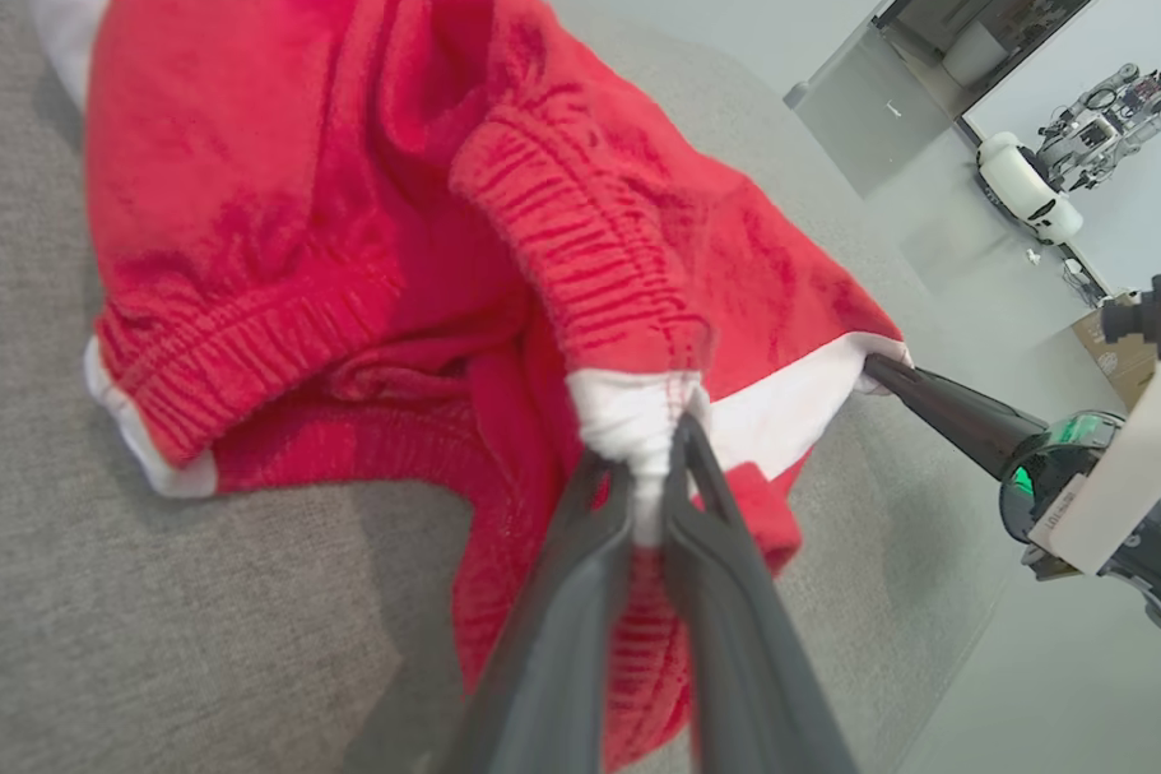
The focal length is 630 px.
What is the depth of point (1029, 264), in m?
3.315
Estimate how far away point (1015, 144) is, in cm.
335.2
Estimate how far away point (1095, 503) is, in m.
0.215
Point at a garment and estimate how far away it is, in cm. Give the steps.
Pixel: (444, 277)
Edge pixels: (272, 486), (561, 28)
Size in pixels = sqrt((561 - 272)^2 + (486 - 28)^2) = 542 px
Actual size ≈ 11.2 cm
Distance = focal length * actual size / size in pixels = 630 * 11.2 / 542 = 13.0 cm
